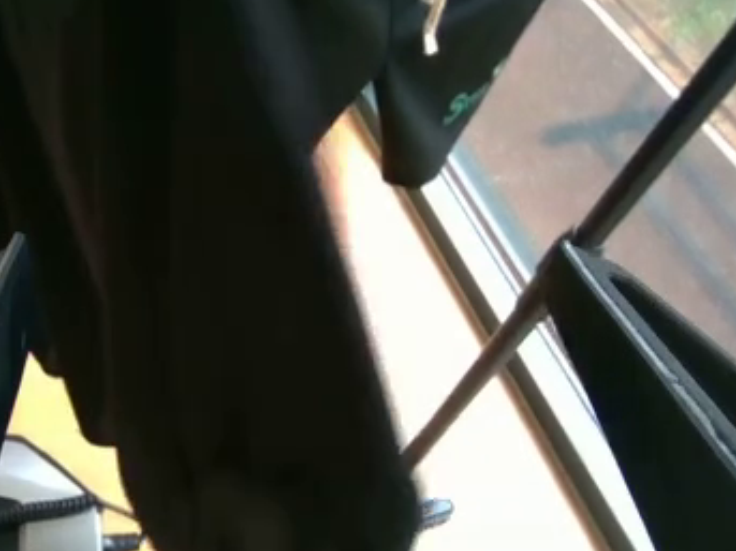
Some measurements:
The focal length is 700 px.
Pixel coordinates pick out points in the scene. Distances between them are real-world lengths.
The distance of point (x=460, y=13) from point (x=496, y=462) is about 86 centimetres.
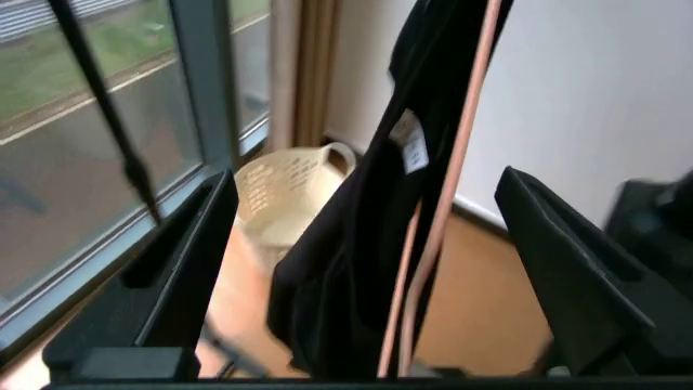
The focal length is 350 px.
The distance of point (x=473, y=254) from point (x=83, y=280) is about 147 centimetres.
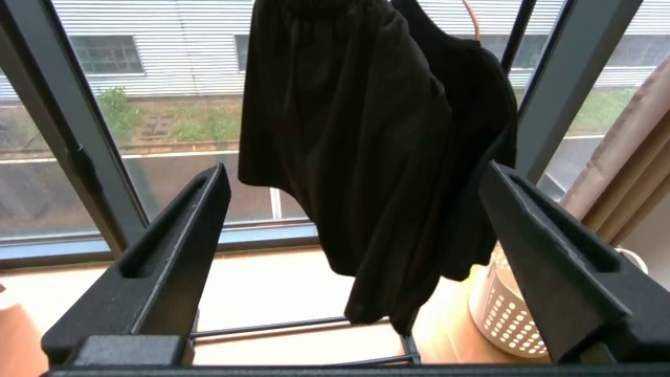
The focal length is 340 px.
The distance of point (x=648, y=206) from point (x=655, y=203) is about 3 centimetres.
